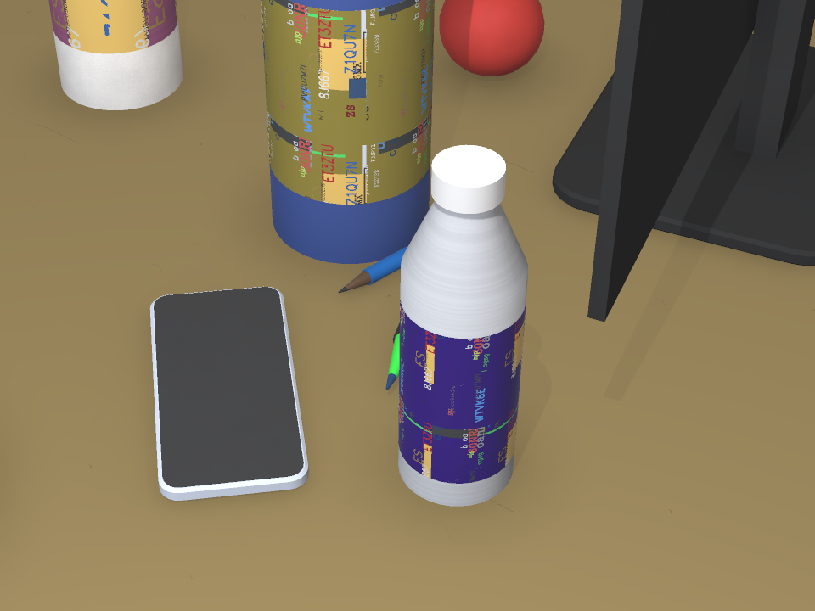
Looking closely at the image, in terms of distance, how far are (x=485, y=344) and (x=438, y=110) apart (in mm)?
343

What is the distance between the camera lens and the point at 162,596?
2.286 feet

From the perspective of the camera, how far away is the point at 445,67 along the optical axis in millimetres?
1032

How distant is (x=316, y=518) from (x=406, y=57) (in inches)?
9.27

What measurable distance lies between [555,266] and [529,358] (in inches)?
3.04

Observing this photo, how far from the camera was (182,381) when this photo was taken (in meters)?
0.79

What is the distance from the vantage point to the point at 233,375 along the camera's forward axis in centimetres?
79.3

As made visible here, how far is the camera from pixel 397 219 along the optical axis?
867 mm

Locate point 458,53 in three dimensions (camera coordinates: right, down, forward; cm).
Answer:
(3.1, -15.6, 99.9)

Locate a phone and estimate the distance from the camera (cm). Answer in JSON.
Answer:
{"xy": [225, 395], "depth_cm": 78.2}

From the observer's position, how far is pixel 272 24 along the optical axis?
2.634 feet

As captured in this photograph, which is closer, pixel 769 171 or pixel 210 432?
pixel 210 432

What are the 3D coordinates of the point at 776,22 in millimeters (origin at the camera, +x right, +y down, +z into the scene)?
(203, -155, 887)

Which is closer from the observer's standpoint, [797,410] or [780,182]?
[797,410]

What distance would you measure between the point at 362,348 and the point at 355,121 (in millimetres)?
115

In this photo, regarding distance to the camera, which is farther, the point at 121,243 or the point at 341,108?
the point at 121,243

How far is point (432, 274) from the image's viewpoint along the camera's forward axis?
0.66 m

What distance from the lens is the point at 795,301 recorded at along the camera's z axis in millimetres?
855
